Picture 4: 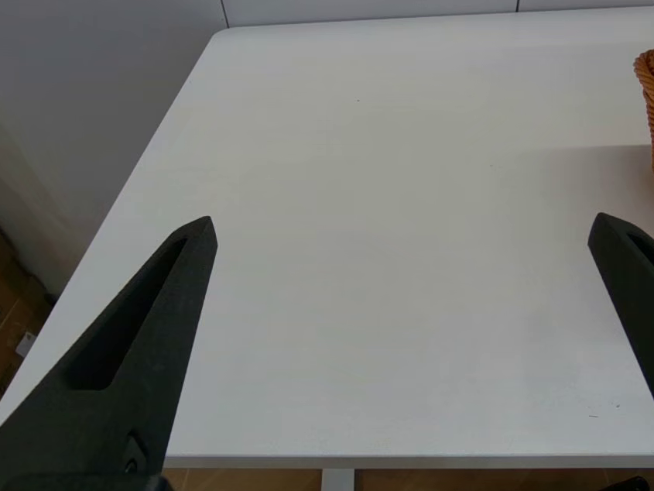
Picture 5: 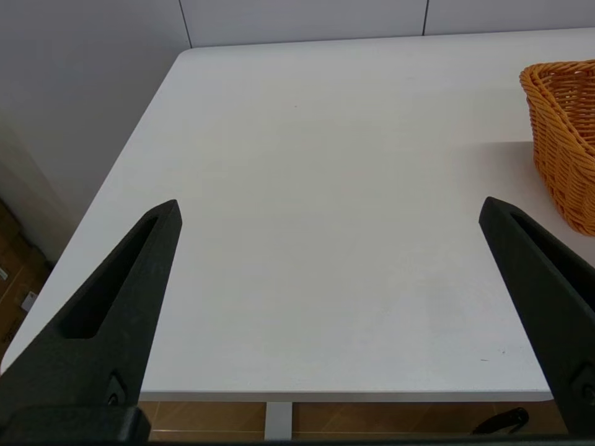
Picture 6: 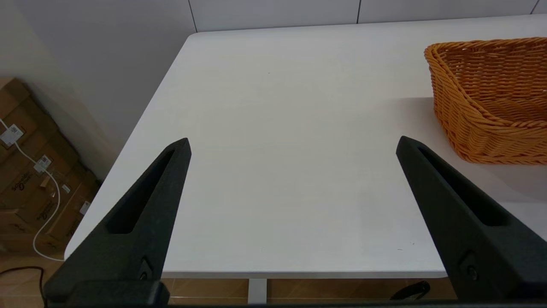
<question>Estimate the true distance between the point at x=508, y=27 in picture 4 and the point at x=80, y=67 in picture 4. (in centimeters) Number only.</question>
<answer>64</answer>
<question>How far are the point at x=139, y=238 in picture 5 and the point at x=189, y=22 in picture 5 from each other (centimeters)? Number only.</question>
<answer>69</answer>
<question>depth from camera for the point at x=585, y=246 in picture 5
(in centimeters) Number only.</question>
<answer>35</answer>
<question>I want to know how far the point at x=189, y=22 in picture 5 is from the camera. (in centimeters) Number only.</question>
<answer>68</answer>
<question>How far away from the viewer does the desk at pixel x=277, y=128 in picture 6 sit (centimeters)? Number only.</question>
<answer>42</answer>
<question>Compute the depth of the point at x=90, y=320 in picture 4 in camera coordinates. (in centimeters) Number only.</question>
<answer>36</answer>
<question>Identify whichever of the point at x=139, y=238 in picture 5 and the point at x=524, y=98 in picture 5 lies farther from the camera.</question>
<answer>point at x=524, y=98 in picture 5</answer>
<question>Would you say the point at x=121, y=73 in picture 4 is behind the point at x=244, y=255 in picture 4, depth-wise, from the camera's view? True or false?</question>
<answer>True</answer>
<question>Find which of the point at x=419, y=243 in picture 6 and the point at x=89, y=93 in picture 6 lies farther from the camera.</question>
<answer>point at x=89, y=93 in picture 6</answer>
